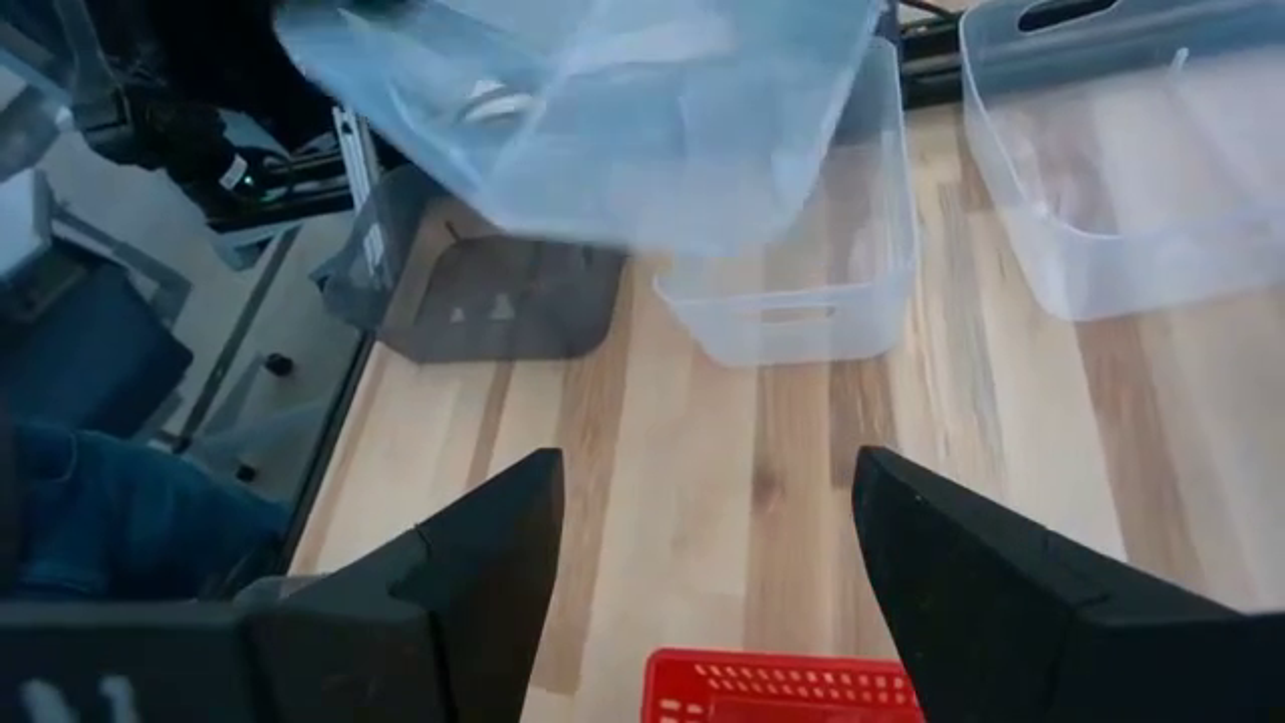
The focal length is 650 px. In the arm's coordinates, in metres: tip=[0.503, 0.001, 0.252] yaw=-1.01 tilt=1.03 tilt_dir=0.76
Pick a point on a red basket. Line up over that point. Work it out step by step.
Red basket: at (707, 685)
Spot straight below the gripper: (837, 696)
Offset right in the image ~ -0.058 m
Offset up in the image ~ 0.009 m
Image right, in the arm's axes = (cos(yaw), sin(yaw)) = (cos(-1.01), sin(-1.01)) = (0.532, -0.847)
Image up, in the arm's axes = (-sin(yaw), cos(yaw)) = (0.847, 0.532)
Move = offset right * image right + offset up * image up = -0.058 * (0.532, -0.847) + 0.009 * (0.847, 0.532) = (-0.023, 0.054) m
Target = tip + move = (0.503, 0.001) + (-0.023, 0.054) = (0.480, 0.055) m
Distance to move = sqrt((-0.023)**2 + 0.054**2) = 0.059 m
Already lined up (within 0.02 m)? 0.059 >= 0.02, so no
